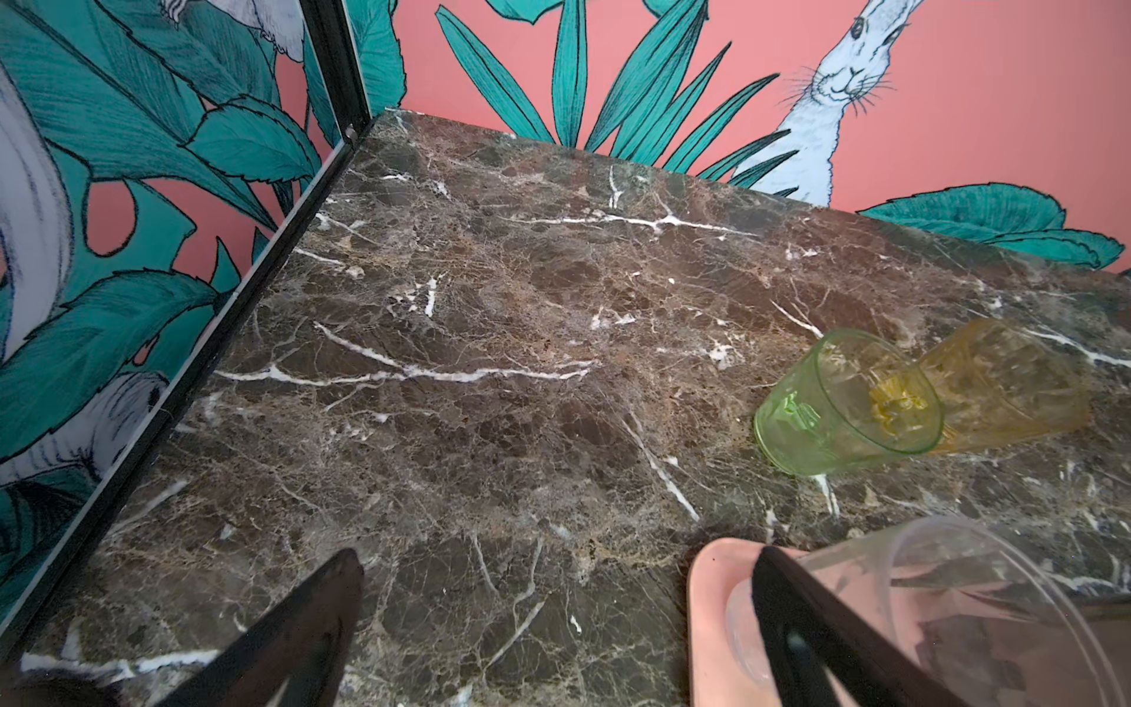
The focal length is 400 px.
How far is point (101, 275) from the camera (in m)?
0.262
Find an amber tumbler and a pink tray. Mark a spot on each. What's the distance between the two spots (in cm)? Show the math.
Amber tumbler: pixel (1007, 408), depth ≈ 26.5 cm
Pink tray: pixel (724, 561), depth ≈ 26.7 cm
Difference across the image ≈ 21.1 cm
Depth difference = 26.7 − 26.5 = 0.2 cm
Distance = √(difference across the image² + depth difference²) = √(21.1² + 0.2²) = 21.1 cm
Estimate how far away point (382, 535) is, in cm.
25.6
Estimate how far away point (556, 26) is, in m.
0.405
